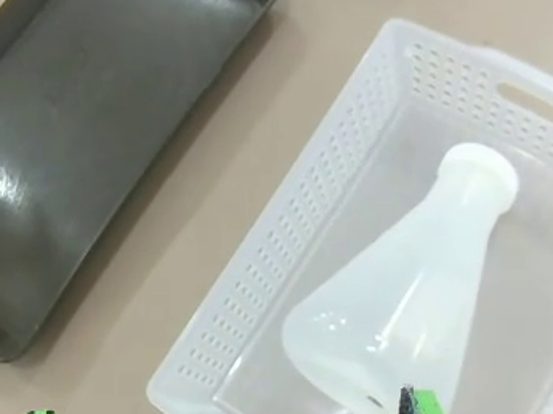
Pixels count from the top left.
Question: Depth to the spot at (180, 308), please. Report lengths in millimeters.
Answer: 406 mm from the camera.

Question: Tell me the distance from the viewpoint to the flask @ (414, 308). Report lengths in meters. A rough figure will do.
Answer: Around 0.30 m.

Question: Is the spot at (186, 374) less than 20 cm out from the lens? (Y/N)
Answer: N

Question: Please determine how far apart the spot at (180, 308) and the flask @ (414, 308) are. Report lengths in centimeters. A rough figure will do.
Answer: The distance is about 18 cm.

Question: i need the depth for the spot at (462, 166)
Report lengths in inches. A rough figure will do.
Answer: Roughly 14 in.

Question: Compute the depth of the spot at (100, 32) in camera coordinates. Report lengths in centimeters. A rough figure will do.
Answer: About 53 cm from the camera.

